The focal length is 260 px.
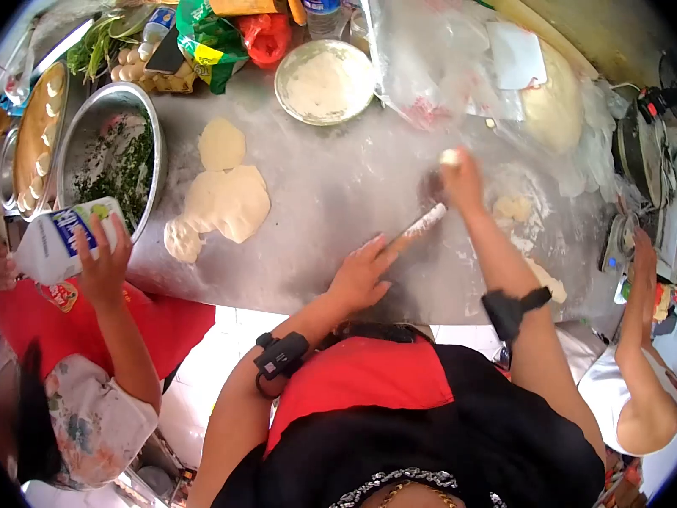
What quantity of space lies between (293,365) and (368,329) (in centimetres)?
20.5

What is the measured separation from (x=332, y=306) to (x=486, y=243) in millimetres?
260

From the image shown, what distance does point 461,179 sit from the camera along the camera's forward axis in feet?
1.327

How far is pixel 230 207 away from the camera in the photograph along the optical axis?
476mm

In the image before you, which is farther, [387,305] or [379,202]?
[387,305]

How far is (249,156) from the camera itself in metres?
0.459

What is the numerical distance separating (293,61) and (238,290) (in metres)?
0.474

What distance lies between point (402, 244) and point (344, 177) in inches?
6.68

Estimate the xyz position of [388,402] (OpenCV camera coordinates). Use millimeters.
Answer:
(42, 122, 186)

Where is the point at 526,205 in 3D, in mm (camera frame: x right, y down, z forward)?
(452, -117, 497)

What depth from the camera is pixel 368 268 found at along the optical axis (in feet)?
1.429

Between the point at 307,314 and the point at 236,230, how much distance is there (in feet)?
0.782

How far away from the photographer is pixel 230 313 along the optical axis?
4.803ft

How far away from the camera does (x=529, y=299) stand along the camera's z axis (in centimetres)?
28.3

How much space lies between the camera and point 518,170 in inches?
18.90

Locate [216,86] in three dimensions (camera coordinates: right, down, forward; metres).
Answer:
(-0.250, -0.343, 0.408)

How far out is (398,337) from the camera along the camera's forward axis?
44.8 cm

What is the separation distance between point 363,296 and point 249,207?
10.81 inches

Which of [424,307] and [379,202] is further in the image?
[424,307]

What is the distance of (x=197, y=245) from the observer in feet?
1.631
